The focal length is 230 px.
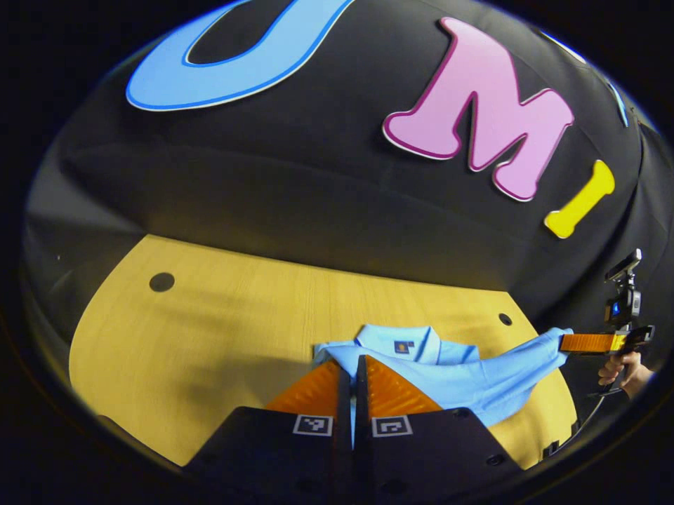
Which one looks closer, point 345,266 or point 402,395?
point 402,395

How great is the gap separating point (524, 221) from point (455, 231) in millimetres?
178

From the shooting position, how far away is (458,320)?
1.476 ft

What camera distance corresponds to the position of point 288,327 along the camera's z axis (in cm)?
35.2

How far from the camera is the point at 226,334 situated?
0.308m

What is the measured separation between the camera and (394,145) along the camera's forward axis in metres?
0.266

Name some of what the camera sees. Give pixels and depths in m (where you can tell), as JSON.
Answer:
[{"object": "collar", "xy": [409, 342], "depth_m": 0.369}, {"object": "light blue polo shirt", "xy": [469, 382]}, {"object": "wooden table", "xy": [223, 337], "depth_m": 0.302}]

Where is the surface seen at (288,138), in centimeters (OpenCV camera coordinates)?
(-6.9, -17.4, 26.2)

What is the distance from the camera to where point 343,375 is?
0.349ft

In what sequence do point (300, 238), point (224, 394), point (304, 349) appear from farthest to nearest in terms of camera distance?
point (300, 238) > point (304, 349) > point (224, 394)

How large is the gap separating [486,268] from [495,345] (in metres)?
0.227

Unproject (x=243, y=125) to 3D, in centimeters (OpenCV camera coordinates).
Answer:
(-13.1, -19.5, 24.1)

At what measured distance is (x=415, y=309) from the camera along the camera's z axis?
456 mm

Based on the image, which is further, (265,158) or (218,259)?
(218,259)

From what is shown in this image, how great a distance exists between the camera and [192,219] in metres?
0.369

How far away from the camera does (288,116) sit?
0.236 metres

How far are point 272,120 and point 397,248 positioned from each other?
0.336 meters

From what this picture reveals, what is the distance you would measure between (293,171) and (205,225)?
221 mm
